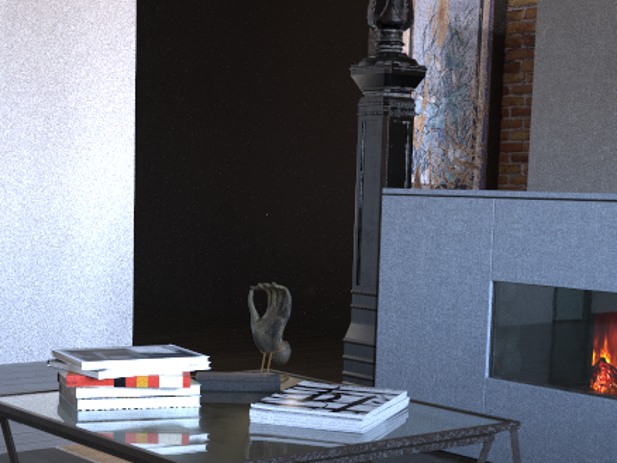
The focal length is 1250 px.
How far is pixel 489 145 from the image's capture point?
768 cm

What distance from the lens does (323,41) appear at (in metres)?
7.29

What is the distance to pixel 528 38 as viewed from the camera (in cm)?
759

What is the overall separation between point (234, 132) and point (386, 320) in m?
3.93

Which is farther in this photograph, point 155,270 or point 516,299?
point 155,270

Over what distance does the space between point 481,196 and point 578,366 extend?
2.01 ft

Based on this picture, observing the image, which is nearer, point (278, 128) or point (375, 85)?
point (375, 85)

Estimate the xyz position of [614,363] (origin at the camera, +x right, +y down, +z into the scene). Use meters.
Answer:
(0.85, 0.37, 3.51)

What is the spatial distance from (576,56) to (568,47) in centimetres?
8

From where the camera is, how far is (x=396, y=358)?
414cm

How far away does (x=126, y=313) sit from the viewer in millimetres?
6051

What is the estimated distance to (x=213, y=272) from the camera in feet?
26.6

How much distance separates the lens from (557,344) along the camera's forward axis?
12.0ft

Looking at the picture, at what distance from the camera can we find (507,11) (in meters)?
7.71

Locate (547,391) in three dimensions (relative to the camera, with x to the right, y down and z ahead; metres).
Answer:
(0.69, 0.47, 3.66)

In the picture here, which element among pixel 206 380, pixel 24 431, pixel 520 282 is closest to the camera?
pixel 206 380

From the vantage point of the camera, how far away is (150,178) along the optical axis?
8665mm

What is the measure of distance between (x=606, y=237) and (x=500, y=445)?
727mm

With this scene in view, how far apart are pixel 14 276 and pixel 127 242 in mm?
625

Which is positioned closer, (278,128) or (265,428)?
(265,428)

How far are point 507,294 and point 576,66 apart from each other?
9.60 ft

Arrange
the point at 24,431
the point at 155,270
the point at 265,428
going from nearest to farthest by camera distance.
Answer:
the point at 265,428
the point at 24,431
the point at 155,270

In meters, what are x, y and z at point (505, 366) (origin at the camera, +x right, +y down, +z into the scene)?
(0.59, 0.41, 3.81)
